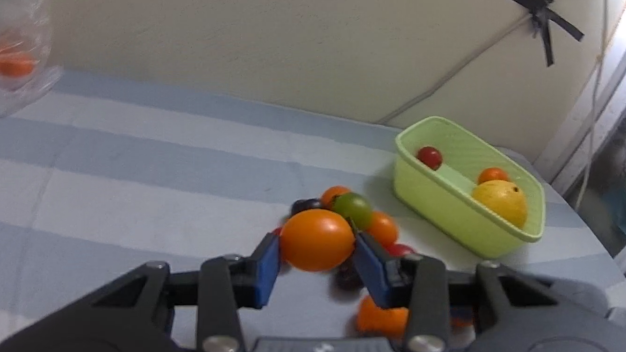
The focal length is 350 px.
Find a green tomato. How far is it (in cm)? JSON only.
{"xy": [352, 206], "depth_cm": 23.5}
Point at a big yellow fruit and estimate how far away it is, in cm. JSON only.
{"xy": [502, 198], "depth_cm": 29.2}
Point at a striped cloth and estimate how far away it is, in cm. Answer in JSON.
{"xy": [108, 177], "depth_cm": 21.4}
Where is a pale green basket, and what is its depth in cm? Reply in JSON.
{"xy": [437, 194], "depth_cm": 28.9}
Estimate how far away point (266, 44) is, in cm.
36.5
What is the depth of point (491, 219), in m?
0.264
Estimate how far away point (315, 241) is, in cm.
14.3
